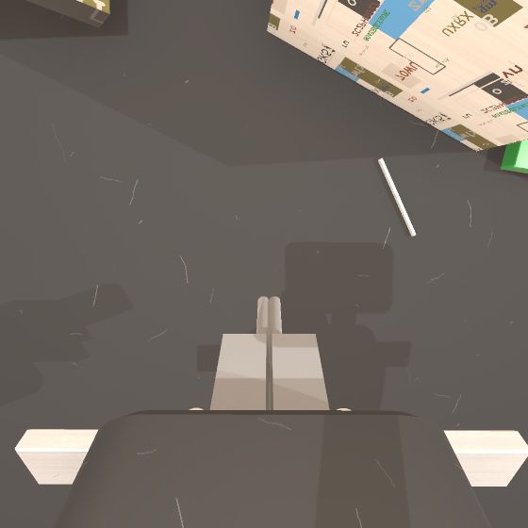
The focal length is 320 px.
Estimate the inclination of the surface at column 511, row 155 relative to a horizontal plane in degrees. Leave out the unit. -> 89
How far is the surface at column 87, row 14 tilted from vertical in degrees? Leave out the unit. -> 0
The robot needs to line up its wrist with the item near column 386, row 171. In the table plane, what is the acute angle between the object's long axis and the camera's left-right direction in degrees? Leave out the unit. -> 61
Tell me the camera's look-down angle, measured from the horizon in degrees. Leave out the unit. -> 79
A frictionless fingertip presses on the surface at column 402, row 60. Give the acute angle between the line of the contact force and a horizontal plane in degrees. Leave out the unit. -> 0
